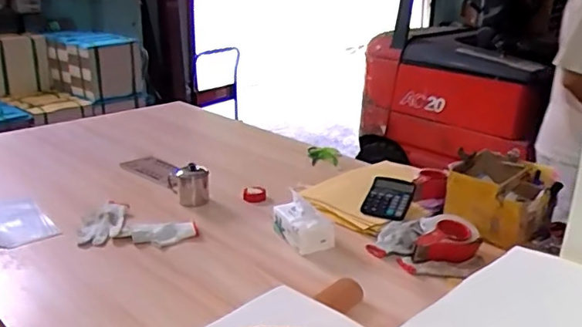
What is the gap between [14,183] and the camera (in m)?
1.945

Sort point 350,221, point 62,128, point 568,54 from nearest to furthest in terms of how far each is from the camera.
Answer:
1. point 350,221
2. point 568,54
3. point 62,128

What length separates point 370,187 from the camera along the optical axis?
4.874ft

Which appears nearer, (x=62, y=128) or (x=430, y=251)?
(x=430, y=251)

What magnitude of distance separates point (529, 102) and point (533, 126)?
157mm

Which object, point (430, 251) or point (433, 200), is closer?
point (430, 251)

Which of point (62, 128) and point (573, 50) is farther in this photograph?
point (62, 128)

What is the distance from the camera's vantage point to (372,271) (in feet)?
4.152

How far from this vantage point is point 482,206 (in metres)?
1.313

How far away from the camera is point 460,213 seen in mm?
1349

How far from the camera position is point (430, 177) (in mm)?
1560

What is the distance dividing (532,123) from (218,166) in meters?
1.546

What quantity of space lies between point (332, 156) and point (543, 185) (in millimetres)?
700

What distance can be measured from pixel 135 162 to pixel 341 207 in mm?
974

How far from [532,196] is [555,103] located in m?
0.817

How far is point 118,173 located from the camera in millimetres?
2072

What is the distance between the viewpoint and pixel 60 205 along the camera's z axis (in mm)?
2022

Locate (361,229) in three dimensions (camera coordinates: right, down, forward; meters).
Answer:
(0.178, 0.166, 1.376)

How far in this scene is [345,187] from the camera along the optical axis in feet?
5.051

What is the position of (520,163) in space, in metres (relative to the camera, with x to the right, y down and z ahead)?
(0.614, -0.001, 1.459)

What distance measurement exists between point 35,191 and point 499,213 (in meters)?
1.563

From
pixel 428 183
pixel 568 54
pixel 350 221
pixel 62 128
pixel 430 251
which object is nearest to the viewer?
pixel 430 251

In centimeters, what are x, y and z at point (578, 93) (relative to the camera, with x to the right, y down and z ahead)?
(98.5, -23.9, 187.1)
